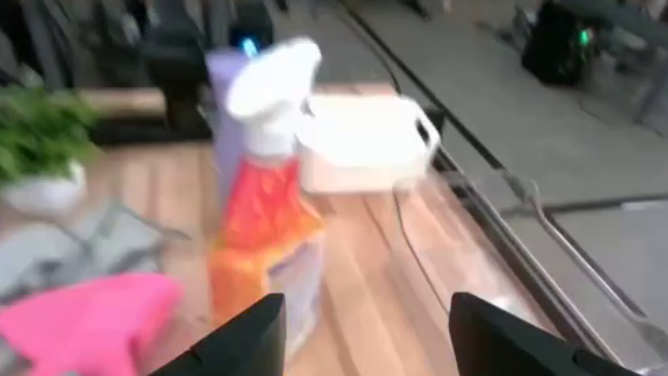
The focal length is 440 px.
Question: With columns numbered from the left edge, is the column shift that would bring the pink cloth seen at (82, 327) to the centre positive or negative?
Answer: positive

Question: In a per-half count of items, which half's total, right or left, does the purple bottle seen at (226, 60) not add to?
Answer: right

